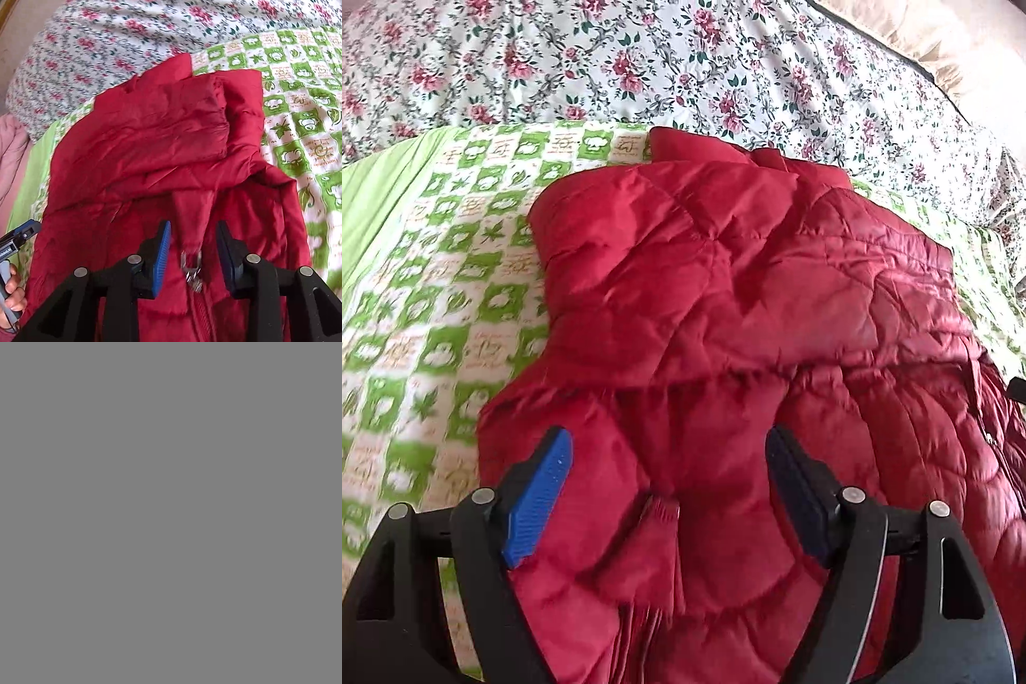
Query: what is distance of the jacket seen at (151, 141) to the camera
Use centimetres.
Result: 20.0cm
Query: In terms of depth, which comes first from the camera: the point at (329, 149) or the point at (91, 261)?
Result: the point at (329, 149)
Query: Which one's nearer, the point at (160, 139) or the point at (85, 232)?
Result: the point at (160, 139)
Query: How much more remote from the camera is the point at (159, 93) than the point at (284, 153)? Use centimetres.
Result: 3.9cm
Query: Checking: how far is the point at (83, 275) from my camera right now? Use centimetres.
Result: 6.3cm
Query: How far is it from the jacket seen at (151, 141) over to the point at (329, 149)? Use centimetres.
Result: 20.1cm
